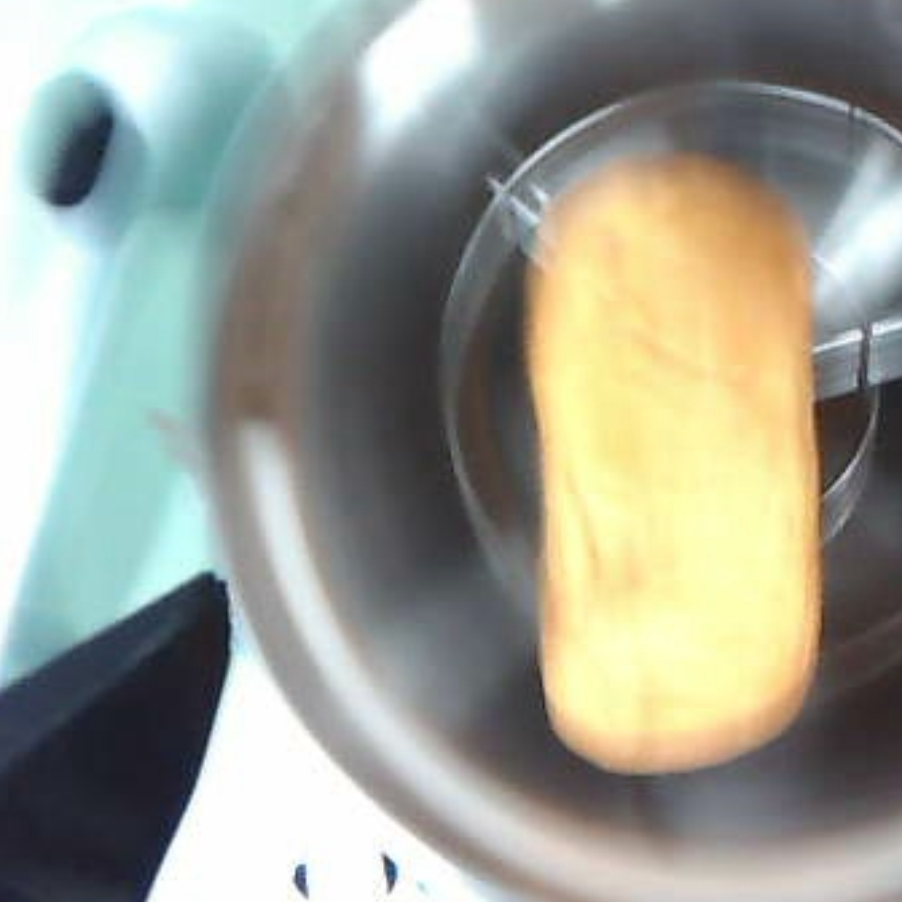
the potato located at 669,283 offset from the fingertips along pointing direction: 0.067 meters
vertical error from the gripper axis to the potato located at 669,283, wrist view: up 0.011 meters
